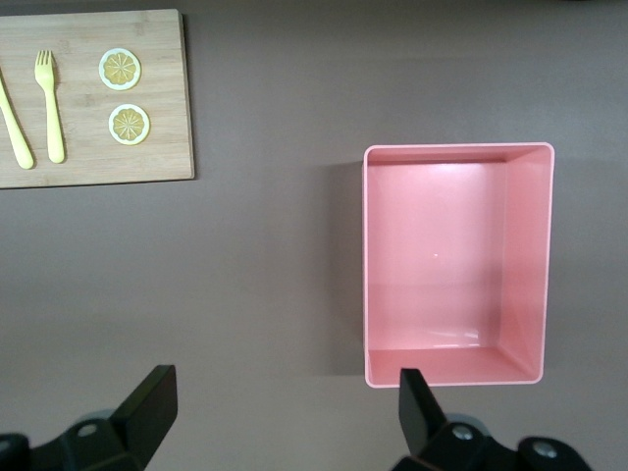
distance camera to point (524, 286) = 54.2 cm
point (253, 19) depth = 54.9 cm
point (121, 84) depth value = 54.7 cm
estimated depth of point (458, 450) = 9.6 cm
